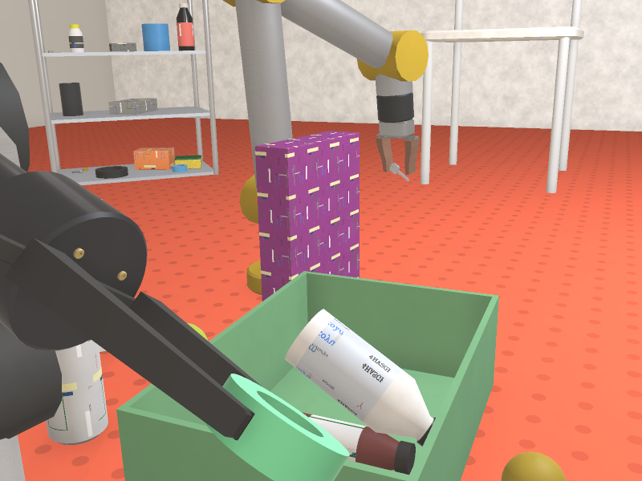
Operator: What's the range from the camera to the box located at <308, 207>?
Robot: around 0.921 m
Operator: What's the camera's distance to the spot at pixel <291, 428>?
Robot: around 0.227 m
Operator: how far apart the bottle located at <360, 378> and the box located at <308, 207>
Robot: around 0.363 m
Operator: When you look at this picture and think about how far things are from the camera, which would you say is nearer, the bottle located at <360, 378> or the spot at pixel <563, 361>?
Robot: the bottle located at <360, 378>
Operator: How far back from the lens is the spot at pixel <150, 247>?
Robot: around 1.414 m
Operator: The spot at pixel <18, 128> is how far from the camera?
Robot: around 0.409 m
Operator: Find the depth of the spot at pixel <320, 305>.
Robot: around 0.873 m
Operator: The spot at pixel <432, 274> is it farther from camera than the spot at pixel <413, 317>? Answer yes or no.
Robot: yes
